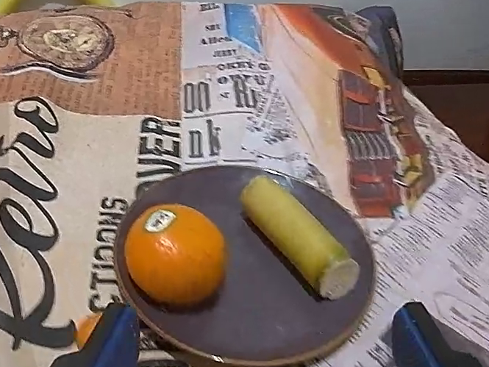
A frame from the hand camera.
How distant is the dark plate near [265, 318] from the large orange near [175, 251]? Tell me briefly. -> It's about 8.1 centimeters.
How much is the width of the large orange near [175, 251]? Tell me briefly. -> 6.7 centimeters wide.
